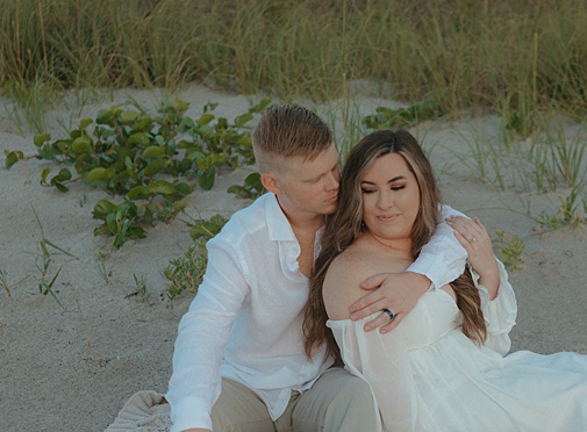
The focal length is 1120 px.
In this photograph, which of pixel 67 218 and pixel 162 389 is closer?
pixel 162 389

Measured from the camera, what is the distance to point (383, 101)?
6629mm

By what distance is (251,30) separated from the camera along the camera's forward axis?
689 cm

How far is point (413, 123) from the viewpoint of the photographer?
6.23 metres

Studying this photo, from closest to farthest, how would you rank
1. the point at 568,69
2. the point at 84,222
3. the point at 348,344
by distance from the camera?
the point at 348,344 → the point at 84,222 → the point at 568,69

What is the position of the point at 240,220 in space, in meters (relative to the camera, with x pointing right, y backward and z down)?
(-0.16, -3.37, 0.01)

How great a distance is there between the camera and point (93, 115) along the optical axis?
6470 mm

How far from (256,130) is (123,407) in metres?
1.19

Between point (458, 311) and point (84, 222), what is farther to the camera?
point (84, 222)

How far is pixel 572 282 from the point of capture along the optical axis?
4878 millimetres

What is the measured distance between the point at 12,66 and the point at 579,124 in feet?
10.8

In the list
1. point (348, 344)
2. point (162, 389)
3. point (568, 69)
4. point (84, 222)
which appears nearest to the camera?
point (348, 344)

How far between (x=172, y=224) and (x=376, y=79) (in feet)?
6.86

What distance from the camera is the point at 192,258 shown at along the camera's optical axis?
481cm

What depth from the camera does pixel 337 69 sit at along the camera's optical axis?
653 cm

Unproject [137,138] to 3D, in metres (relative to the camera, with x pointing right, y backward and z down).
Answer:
(-0.75, -5.64, -0.37)

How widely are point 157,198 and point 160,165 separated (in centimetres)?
17

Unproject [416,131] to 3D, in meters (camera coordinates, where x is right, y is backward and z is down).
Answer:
(0.69, -6.24, -0.46)

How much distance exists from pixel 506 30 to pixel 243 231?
4.11m

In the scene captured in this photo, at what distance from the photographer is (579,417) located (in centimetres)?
313

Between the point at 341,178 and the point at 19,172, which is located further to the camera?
the point at 19,172

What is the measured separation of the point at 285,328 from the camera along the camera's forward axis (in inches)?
132

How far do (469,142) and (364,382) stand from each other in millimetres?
3182
